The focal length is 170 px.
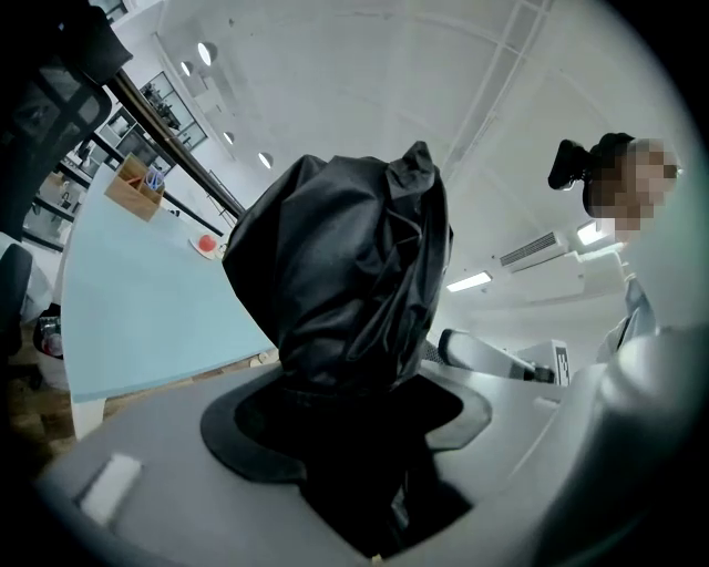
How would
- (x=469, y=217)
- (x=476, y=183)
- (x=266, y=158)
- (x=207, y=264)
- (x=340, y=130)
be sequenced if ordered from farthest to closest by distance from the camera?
1. (x=266, y=158)
2. (x=340, y=130)
3. (x=469, y=217)
4. (x=476, y=183)
5. (x=207, y=264)

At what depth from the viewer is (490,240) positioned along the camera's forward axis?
217.0 cm

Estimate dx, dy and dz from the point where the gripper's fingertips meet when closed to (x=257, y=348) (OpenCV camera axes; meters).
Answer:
(-0.310, 0.170, 0.377)

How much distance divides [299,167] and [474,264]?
11.769 feet

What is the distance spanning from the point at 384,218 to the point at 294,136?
5002 millimetres

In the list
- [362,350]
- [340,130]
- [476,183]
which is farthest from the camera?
[340,130]

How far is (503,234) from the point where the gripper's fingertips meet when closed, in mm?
2958

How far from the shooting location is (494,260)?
7.585ft

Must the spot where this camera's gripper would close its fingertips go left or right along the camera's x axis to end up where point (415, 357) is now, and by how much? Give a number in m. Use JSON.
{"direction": "right", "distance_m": 0.030}

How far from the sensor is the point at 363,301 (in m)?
0.081

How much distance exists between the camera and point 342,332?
0.254 feet

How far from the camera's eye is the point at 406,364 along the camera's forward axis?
0.085 metres

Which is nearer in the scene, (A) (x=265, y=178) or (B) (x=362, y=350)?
(B) (x=362, y=350)

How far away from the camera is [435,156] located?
1.939m

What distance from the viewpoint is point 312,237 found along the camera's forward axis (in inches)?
3.06

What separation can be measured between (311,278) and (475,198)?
2.853 meters

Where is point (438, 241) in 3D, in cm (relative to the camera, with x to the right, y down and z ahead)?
(5.0, -2.2, 8.7)

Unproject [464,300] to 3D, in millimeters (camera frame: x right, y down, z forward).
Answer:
(2751, 486, 3539)

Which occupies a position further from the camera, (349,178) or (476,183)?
(476,183)

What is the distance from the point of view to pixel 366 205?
78mm

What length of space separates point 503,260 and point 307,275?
3.186 meters

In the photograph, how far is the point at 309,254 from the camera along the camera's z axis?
0.252ft

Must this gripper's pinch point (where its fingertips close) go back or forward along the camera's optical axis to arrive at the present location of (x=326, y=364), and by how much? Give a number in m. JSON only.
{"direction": "back", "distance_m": 0.034}

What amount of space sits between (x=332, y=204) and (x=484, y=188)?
2.721 m

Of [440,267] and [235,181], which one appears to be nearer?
[440,267]

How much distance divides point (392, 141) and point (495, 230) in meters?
2.228

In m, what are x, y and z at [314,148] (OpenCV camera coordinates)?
(-0.867, -3.201, 3.406)
